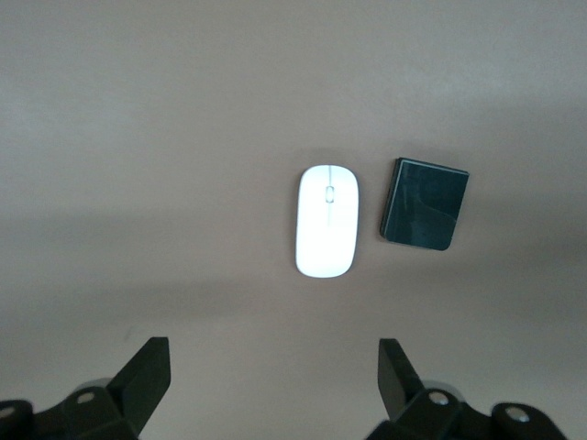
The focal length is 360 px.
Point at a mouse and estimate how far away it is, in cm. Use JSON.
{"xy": [328, 187], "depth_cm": 33.4}
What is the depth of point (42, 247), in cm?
34.8
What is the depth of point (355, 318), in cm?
38.6
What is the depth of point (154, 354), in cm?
13.5
